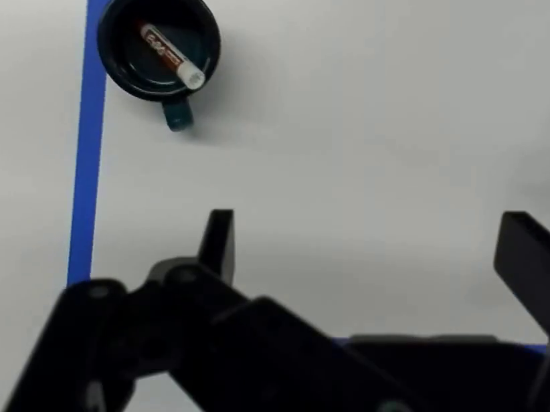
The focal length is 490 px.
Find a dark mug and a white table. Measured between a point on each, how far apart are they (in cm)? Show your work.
Dark mug: pixel (194, 13), depth ≈ 43.4 cm
White table: pixel (375, 97), depth ≈ 56.6 cm
Offset in the image plane ≈ 19.6 cm
Depth offset = 56.6 - 43.4 = 13.2 cm
Total distance = √(offset in the image plane² + depth offset²) = √(19.6² + 13.2²) = 23.6 cm
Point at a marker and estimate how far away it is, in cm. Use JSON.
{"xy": [170, 55], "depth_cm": 43.5}
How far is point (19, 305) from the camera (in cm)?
54.4
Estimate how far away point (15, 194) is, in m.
0.521
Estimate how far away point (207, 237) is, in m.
0.138
